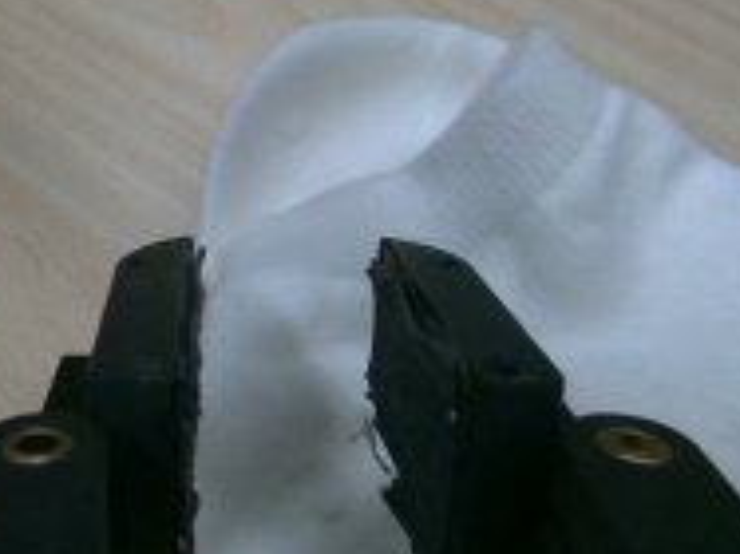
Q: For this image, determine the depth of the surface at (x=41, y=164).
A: Around 15.1 cm.
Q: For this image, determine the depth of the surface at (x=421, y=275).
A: Around 8.8 cm.
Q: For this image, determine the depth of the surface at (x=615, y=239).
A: Around 13.3 cm.
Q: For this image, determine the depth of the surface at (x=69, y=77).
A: Around 16.0 cm.
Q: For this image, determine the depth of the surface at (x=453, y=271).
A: Around 9.1 cm.
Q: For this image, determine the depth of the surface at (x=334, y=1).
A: Around 17.5 cm.
